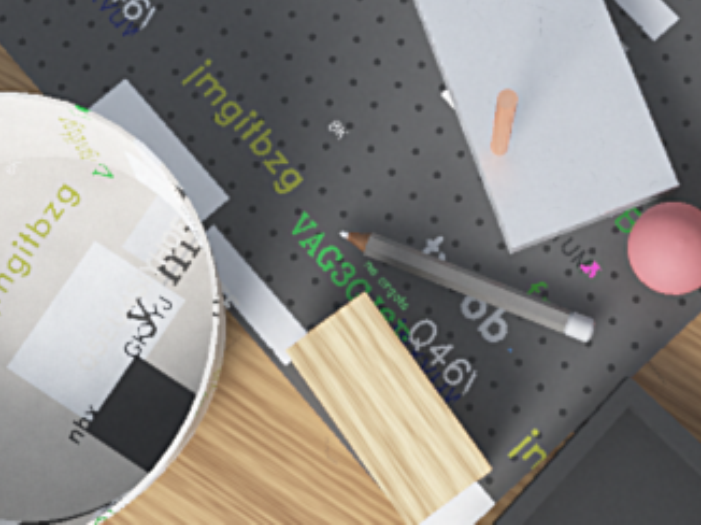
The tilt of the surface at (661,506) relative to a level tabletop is 0°.
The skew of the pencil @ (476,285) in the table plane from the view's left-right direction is 22°.
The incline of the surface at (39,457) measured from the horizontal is 0°.
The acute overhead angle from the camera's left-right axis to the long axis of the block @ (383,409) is 54°.
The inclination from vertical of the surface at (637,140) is 90°.
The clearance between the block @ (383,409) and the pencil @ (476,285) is 1.4 cm.
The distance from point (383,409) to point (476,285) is 5.6 cm.
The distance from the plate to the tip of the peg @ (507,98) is 6.9 cm.
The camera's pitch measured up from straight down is 8°.
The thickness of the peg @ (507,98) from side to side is 0.6 cm.
